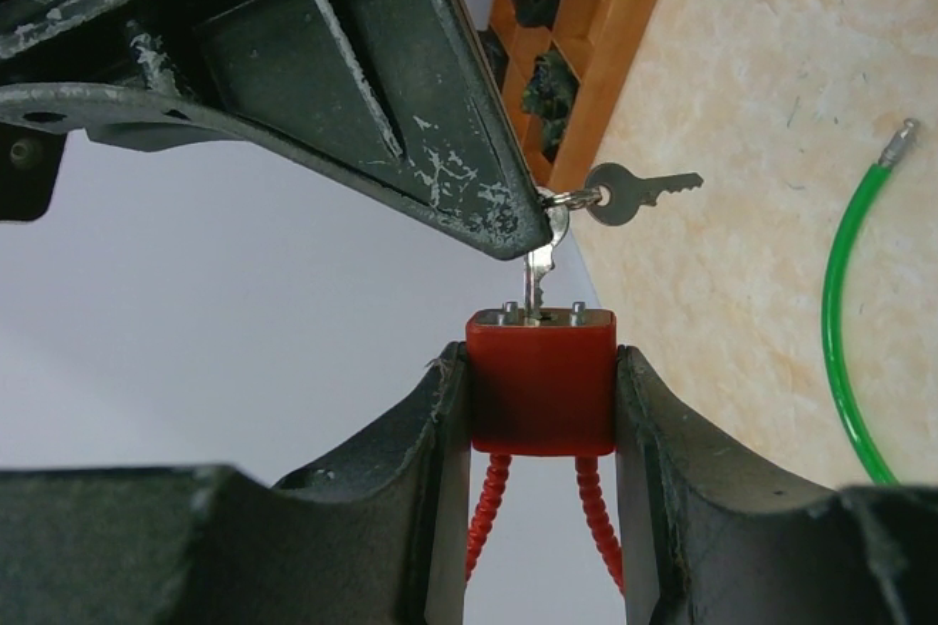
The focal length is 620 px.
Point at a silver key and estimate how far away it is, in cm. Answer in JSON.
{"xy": [540, 261], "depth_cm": 13.7}
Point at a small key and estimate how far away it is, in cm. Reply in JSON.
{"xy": [636, 191], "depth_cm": 14.5}
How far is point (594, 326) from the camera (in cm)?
13.0
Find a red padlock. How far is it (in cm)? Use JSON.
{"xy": [544, 362], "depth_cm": 13.1}
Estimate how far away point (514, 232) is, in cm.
13.0
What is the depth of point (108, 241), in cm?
65.7
